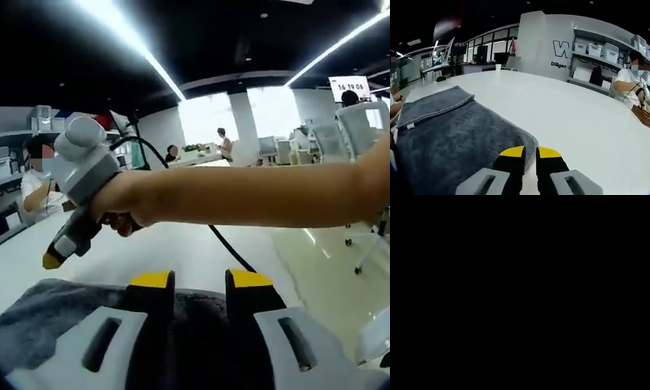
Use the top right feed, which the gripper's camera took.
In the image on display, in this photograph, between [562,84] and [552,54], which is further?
[552,54]

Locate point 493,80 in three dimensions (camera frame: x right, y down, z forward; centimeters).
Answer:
(-17.8, -11.6, 63.8)

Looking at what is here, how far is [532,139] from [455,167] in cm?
15.3

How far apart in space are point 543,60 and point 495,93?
249.9 cm

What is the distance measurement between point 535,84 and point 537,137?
1.491 ft

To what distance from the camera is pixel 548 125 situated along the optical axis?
22.9 centimetres

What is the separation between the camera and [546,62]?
253.2cm

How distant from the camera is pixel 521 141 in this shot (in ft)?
0.55

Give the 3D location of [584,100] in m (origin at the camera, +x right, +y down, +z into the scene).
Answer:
(0.335, 0.013, 0.425)

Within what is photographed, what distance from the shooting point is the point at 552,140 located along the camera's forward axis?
17.9cm

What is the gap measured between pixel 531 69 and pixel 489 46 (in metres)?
3.02

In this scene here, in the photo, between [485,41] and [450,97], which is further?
[485,41]

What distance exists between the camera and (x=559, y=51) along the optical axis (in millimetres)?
2253

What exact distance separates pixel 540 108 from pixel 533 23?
2950 millimetres

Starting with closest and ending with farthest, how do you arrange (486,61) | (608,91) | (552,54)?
(608,91) → (552,54) → (486,61)

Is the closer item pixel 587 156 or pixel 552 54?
pixel 587 156

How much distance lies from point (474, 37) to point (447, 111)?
5.97 metres

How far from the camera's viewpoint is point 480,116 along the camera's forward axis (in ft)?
0.77

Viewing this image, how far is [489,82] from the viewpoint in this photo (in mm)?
579

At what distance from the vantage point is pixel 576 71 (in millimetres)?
1782

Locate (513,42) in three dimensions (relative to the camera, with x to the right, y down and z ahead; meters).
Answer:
(-0.201, -1.640, 2.563)

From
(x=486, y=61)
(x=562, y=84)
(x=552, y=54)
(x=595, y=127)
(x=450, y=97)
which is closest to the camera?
(x=595, y=127)

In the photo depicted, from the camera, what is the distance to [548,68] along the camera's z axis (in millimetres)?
2558
